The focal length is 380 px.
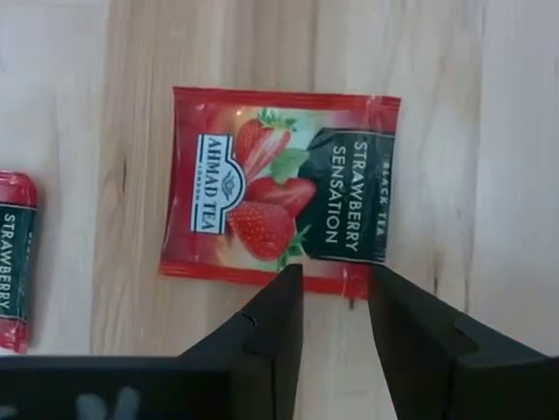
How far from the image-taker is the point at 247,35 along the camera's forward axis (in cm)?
13.3

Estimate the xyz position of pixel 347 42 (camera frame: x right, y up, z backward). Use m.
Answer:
(0.023, 0.056, -0.127)

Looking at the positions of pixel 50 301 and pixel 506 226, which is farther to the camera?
pixel 50 301

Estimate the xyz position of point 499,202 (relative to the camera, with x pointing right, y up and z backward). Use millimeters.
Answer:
(71, 2, -118)

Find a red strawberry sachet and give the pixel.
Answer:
[280, 191]

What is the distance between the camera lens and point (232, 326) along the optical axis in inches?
2.72

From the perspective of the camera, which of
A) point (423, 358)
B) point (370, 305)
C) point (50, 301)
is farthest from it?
point (50, 301)

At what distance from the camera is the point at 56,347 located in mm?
143

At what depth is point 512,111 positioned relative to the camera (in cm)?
11.8

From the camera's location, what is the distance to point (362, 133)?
12.3 cm

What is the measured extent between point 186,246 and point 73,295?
48mm

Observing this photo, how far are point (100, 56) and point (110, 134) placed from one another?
2.9cm

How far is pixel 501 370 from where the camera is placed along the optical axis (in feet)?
0.150

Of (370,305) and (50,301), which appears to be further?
(50,301)

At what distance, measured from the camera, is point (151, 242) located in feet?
0.450

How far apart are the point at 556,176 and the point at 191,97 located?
12.3cm

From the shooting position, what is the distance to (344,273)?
12.3 cm

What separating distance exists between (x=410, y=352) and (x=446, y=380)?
0.014m
